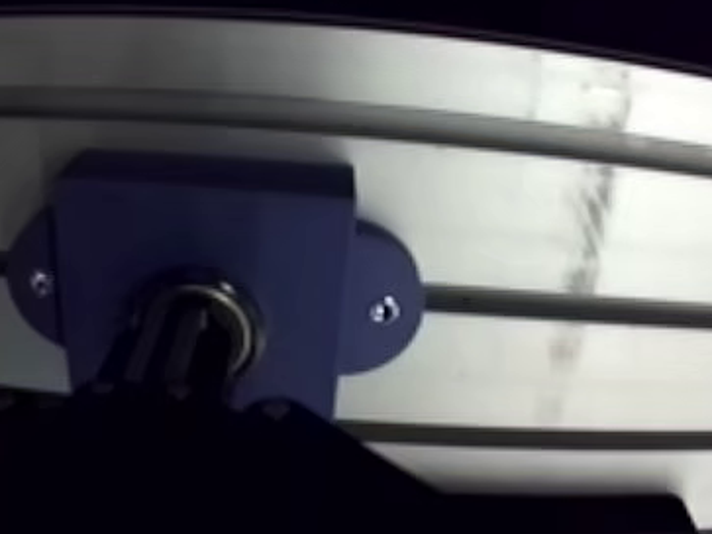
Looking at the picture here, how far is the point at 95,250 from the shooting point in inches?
7.07

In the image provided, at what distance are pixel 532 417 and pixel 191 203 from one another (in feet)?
0.42

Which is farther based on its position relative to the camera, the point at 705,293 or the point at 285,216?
the point at 705,293

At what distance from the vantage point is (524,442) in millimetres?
245

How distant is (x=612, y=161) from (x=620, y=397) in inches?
3.16

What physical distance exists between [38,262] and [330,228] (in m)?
0.09

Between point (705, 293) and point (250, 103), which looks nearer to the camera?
point (250, 103)

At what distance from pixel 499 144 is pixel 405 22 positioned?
0.135 feet

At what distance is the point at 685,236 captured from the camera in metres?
0.21

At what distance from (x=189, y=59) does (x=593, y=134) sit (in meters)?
0.11

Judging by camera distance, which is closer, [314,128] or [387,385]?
[314,128]

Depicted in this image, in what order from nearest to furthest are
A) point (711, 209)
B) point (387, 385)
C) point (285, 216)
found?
1. point (285, 216)
2. point (711, 209)
3. point (387, 385)

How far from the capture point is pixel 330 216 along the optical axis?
178 mm

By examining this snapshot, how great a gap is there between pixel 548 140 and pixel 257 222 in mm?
83

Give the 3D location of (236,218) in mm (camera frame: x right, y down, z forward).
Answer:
(-28, -11, 178)

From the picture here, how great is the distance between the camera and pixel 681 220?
0.21 metres

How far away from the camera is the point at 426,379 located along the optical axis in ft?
0.75

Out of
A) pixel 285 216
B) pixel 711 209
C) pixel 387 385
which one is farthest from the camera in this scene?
pixel 387 385

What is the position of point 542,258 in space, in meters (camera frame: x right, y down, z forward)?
(0.053, -0.002, 0.211)

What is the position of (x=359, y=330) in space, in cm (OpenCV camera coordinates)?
(0.1, 1.8, 20.8)

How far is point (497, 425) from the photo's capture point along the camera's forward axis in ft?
0.78

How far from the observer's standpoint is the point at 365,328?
0.21 m

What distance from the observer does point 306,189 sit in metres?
0.18
